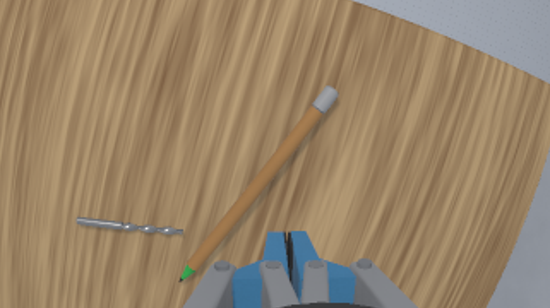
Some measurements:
Which horizontal and vertical shift centers the end effector on the pen?
1.0 centimetres left / 1.0 centimetres up
How far away does the pen sit from the point where this was shot?
21.7 centimetres
Shift needed to aim at point 110,125, excluding any forward motion?
9.7 centimetres left / 3.9 centimetres up
